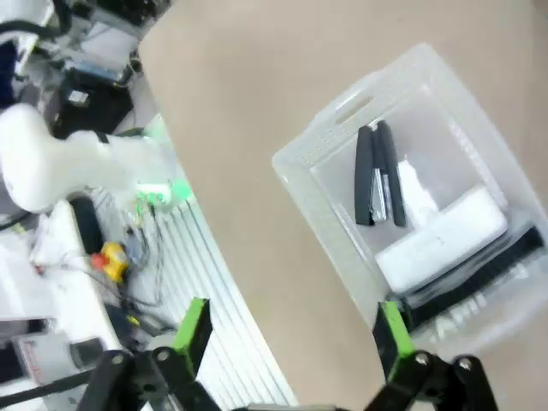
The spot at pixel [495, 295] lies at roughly 0.284 metres from the camera.
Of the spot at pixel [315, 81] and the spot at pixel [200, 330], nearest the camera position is the spot at pixel [200, 330].
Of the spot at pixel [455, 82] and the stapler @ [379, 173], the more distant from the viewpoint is the stapler @ [379, 173].
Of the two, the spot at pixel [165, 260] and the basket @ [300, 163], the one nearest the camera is the basket @ [300, 163].
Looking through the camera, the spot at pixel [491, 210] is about 0.236 metres away.
